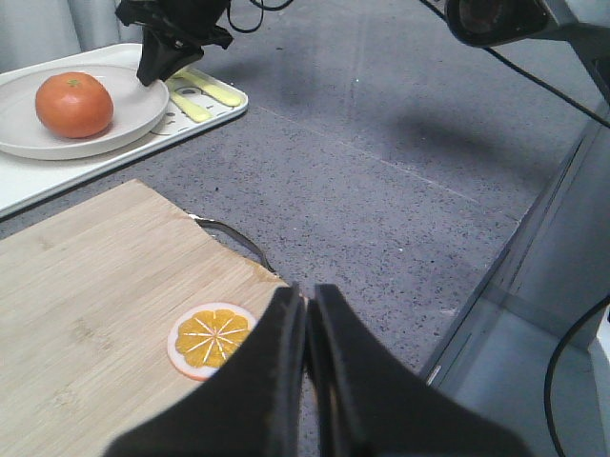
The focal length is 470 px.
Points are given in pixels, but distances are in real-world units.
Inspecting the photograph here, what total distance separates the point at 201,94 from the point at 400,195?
29.7cm

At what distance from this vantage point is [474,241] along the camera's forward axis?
41.3cm

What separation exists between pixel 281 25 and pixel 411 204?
20.49 inches

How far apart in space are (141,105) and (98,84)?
7.7cm

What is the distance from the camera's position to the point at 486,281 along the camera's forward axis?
39.9cm

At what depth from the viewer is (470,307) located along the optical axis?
1.223 feet

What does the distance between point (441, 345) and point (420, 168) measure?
21.5 cm

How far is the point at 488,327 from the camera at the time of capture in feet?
4.522

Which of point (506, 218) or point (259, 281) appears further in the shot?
point (506, 218)

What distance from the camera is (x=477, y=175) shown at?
49.4 cm

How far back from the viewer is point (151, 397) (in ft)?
0.895

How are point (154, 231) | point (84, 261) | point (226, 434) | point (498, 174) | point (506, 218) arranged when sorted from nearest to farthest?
point (226, 434)
point (84, 261)
point (154, 231)
point (506, 218)
point (498, 174)

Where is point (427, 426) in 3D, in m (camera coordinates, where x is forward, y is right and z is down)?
(0.064, 0.016, 0.030)

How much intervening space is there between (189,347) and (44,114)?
0.308 m

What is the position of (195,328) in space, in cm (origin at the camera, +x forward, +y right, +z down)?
(30.5, -7.2, 7.9)

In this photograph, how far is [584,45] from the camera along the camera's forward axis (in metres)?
0.376

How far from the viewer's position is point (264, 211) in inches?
16.89

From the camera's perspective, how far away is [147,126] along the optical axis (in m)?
0.501

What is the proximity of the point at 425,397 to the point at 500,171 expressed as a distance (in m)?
0.475

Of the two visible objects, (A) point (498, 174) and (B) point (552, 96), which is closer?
(A) point (498, 174)

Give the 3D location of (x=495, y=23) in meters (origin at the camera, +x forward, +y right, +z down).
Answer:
(0.375, 0.151, -0.147)

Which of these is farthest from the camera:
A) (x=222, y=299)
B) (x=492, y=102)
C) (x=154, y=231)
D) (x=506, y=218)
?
(x=492, y=102)

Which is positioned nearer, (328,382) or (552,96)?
(328,382)
